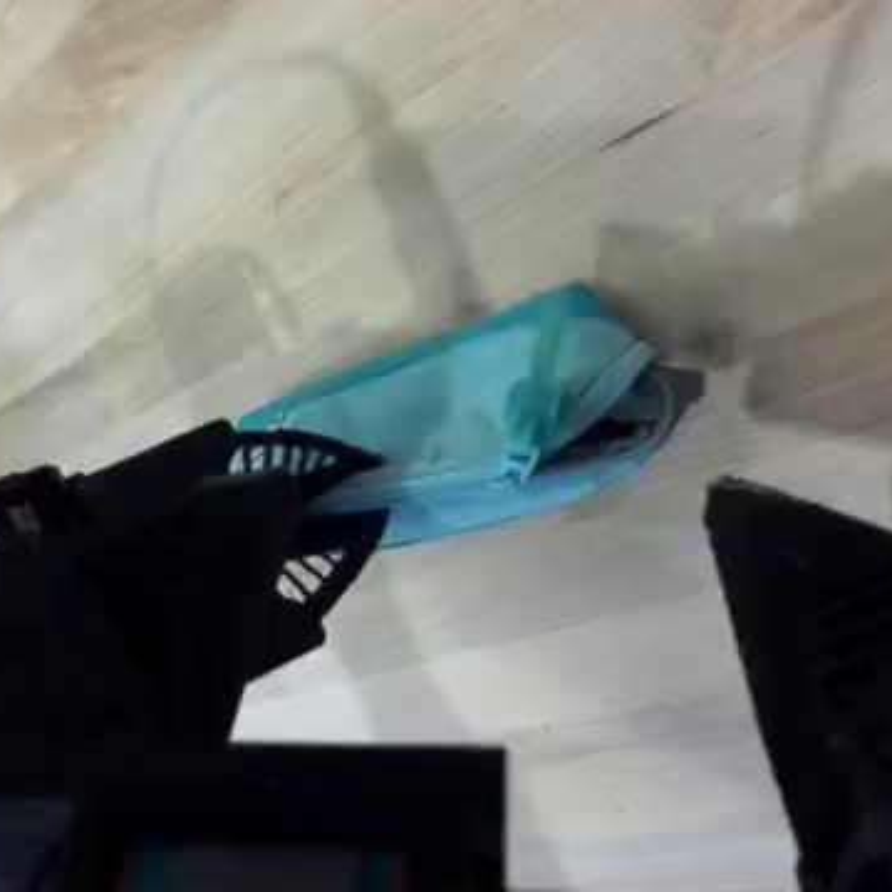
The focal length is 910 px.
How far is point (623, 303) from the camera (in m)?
0.36
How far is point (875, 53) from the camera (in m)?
0.29
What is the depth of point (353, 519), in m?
0.33
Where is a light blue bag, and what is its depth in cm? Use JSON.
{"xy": [511, 412], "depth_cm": 30.2}
